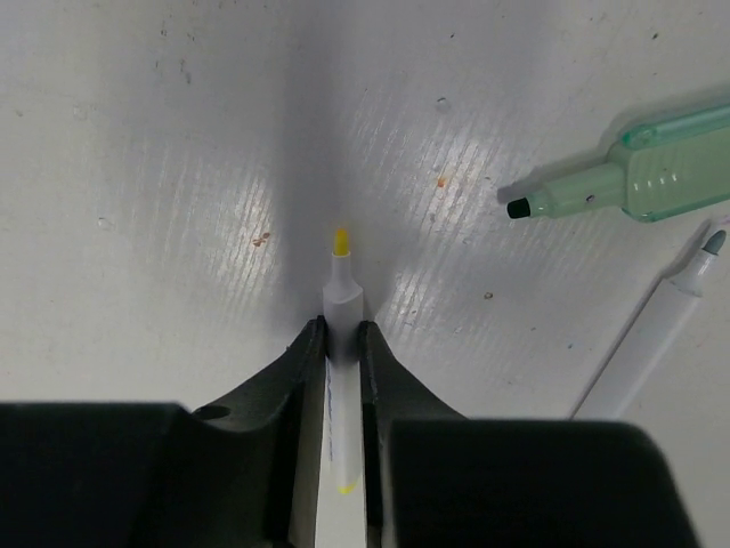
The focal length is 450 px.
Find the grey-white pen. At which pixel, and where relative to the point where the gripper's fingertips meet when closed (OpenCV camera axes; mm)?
(650, 336), offset (107, 3, 6)

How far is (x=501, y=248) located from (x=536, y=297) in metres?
0.02

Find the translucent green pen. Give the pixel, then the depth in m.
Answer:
(639, 171), 0.118 m

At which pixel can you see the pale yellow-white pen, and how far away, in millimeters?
(340,291), 139 millimeters

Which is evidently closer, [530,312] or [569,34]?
[569,34]

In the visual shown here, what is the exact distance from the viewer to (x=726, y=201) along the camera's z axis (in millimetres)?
135

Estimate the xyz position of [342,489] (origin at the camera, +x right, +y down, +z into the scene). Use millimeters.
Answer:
(-9, 89, 187)

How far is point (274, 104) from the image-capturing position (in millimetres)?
116

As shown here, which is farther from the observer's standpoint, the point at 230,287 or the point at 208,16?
the point at 230,287

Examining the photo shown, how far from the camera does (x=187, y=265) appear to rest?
137 mm

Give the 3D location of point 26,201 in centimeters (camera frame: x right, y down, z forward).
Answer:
(-9.5, -2.1, 12.5)

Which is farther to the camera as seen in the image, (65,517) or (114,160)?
(114,160)

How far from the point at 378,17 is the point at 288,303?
8.5 centimetres

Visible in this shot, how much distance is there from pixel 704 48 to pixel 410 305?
0.344ft

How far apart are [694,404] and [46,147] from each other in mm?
242

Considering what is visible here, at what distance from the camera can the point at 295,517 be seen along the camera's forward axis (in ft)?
0.26

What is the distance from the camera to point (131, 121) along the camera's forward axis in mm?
116

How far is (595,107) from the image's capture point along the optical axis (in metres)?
0.12

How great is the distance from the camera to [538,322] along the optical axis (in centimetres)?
15.4

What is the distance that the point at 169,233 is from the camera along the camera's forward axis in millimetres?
131
